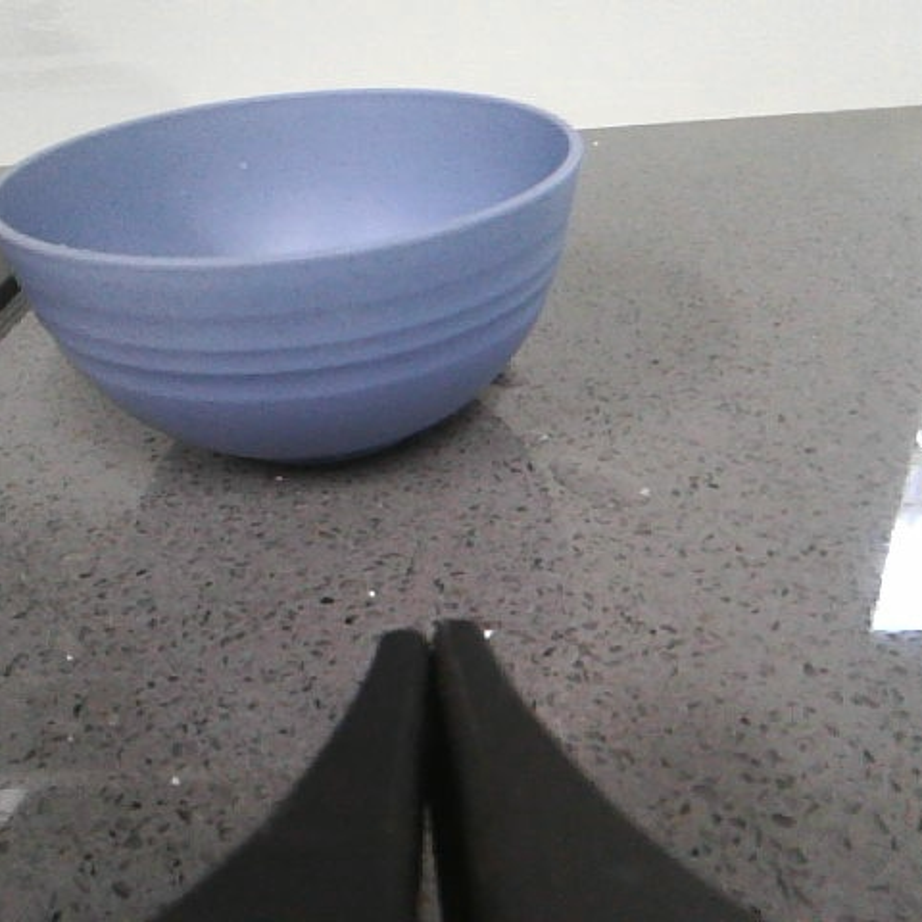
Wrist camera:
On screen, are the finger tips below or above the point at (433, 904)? above
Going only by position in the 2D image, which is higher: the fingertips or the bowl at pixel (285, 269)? the bowl at pixel (285, 269)
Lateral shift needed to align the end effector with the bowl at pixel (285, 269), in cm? left 2.8 cm
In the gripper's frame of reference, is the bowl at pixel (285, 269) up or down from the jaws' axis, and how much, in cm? up 3.8 cm
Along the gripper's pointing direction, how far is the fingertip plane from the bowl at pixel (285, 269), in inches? 3.2 in
